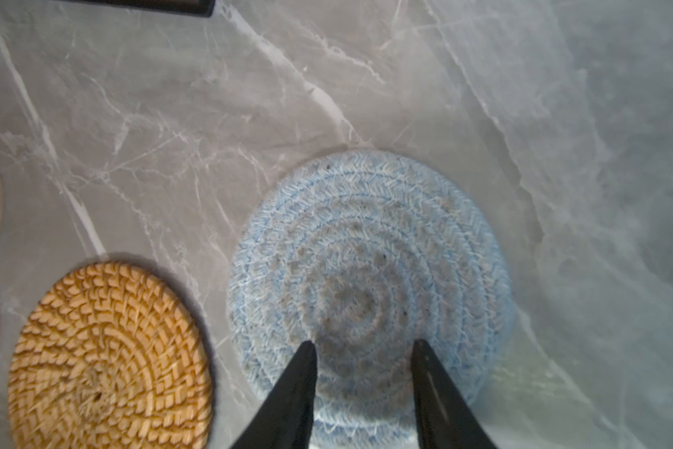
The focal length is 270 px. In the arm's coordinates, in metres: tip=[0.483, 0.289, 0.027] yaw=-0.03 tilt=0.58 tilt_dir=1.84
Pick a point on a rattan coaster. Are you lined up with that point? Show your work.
Rattan coaster: at (110, 379)
Where the gripper would land: (371, 342)
Offset right in the image ≈ -0.118 m
Offset up in the image ≈ -0.023 m
Image right, in the arm's axes = (cos(yaw), sin(yaw)) = (cos(-0.03), sin(-0.03)) = (1.000, -0.030)
Image up, in the arm's axes = (-sin(yaw), cos(yaw)) = (0.030, 1.000)
Move = offset right * image right + offset up * image up = -0.118 * (1.000, -0.030) + (-0.023) * (0.030, 1.000) = (-0.119, -0.019) m
New position = tip + move = (0.483, 0.289) + (-0.119, -0.019) = (0.364, 0.270) m
Distance to move = sqrt((-0.119)^2 + (-0.019)^2) = 0.121 m
Lined up (within 0.02 m)? 0.121 >= 0.02, so no
